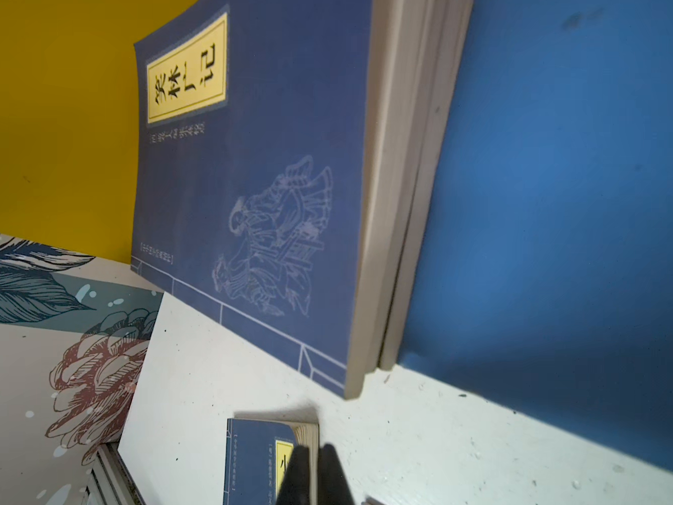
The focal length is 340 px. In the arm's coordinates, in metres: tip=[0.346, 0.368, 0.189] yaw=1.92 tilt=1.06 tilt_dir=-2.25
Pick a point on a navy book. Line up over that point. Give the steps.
Navy book: pixel (254, 492)
Going straight down, the gripper lands at: (496, 430)
Offset right in the image ≈ -0.220 m
Offset up in the image ≈ -0.056 m
Image right, in the arm's axes = (cos(yaw), sin(yaw)) = (cos(1.92), sin(1.92)) = (-0.342, 0.940)
Image up, in the arm's axes = (-sin(yaw), cos(yaw)) = (-0.940, -0.342)
Move = offset right × image right + offset up × image up = -0.220 × (-0.342, 0.940) + (-0.056) × (-0.940, -0.342) = (0.128, -0.188) m
New position = tip + move = (0.346, 0.368) + (0.128, -0.188) = (0.474, 0.180) m
Length of the move = √(0.128² + (-0.188)²) = 0.227 m
Lined up before moving (within 0.02 m)? 0.227 ≥ 0.02, so no
